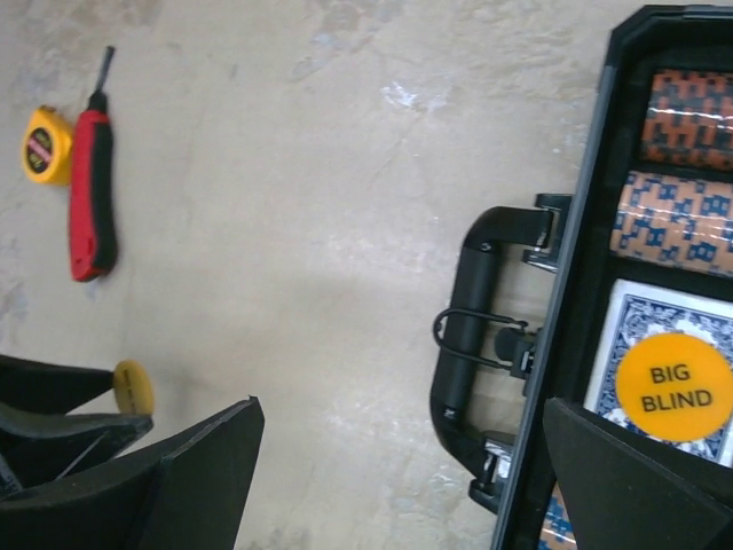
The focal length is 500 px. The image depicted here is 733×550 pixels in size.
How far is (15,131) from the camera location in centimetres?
51.4

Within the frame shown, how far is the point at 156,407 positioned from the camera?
42.1cm

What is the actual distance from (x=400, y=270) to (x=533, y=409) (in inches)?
4.85

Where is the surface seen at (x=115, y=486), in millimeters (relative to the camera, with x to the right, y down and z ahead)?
(-37, 31, 76)

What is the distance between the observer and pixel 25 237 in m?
0.508

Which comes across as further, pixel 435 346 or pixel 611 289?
pixel 435 346

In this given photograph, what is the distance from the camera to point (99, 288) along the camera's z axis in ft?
1.492

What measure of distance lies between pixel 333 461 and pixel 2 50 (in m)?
0.518

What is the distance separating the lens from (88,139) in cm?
43.0

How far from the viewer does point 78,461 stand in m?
0.300

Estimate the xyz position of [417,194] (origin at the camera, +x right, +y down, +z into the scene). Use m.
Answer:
(0.032, -0.049, 0.304)

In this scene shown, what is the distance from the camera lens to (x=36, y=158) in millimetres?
461

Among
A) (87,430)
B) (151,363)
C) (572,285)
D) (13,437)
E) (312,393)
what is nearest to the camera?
(572,285)

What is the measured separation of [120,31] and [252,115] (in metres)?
0.169

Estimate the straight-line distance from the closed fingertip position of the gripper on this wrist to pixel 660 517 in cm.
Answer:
7.9

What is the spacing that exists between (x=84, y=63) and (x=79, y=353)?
0.847ft

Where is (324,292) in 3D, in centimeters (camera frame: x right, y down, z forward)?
(-2.7, 1.2, 33.8)

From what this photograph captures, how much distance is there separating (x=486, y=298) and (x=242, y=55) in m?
0.256

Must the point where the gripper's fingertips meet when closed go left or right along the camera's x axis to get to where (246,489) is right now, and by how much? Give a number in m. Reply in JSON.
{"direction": "left", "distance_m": 0.042}

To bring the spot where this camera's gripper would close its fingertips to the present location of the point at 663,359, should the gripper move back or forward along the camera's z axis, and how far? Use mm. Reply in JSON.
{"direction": "forward", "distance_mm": 67}

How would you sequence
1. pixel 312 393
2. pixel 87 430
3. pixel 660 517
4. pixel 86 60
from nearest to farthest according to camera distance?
pixel 660 517
pixel 87 430
pixel 312 393
pixel 86 60

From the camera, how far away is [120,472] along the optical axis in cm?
8.6

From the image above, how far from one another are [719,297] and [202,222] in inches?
13.44

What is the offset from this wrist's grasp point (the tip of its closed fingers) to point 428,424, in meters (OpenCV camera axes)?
(0.028, 0.054, 0.156)

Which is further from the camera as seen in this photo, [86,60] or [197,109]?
[86,60]

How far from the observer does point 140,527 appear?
7.9 cm

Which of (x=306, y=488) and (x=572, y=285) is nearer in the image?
(x=572, y=285)
